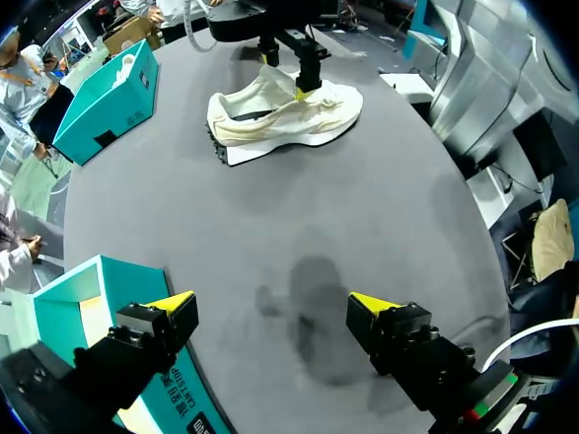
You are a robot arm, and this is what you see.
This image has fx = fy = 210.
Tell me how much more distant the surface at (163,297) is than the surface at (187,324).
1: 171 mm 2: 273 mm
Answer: 1
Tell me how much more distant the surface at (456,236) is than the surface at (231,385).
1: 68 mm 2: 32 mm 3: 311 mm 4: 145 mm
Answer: 1
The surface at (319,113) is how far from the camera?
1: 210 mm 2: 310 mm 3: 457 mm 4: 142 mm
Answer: 2
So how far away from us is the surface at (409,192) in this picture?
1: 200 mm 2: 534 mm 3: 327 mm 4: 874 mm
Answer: 3
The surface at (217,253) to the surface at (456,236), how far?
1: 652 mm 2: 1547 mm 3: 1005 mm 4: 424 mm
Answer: 4
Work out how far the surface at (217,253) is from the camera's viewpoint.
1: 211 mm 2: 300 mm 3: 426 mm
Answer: 2
